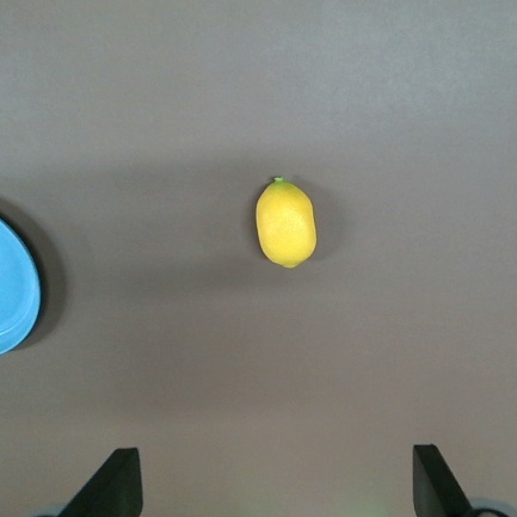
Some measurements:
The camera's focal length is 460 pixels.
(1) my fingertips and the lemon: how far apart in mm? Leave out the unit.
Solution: 314
